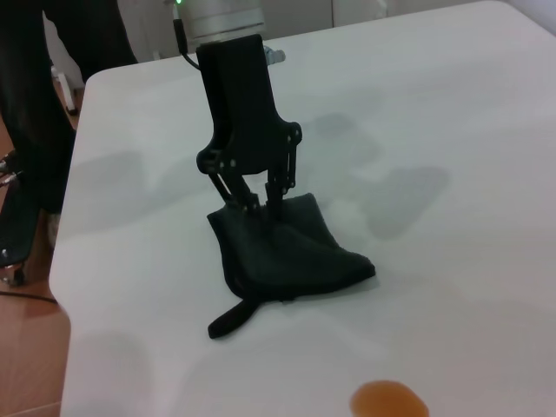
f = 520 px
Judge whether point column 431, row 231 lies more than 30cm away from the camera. Yes.
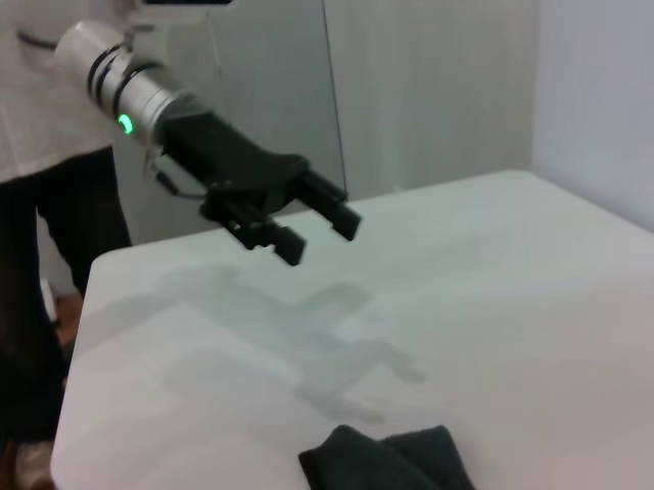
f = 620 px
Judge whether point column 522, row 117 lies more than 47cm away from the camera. Yes.
